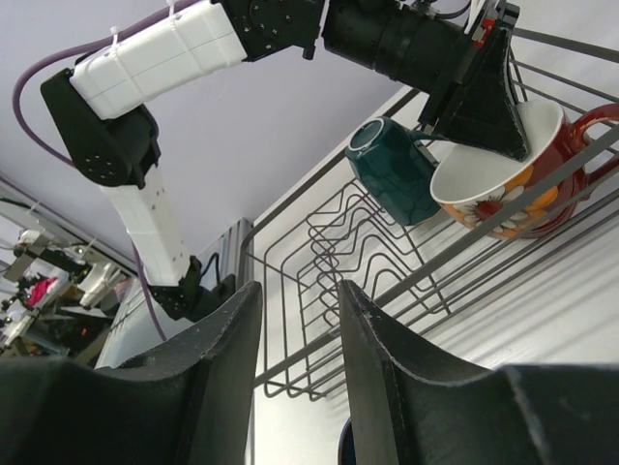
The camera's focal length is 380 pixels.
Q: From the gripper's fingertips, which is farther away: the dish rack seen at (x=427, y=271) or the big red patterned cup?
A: The big red patterned cup
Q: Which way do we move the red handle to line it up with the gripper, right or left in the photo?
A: Left
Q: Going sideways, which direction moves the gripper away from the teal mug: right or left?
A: Left
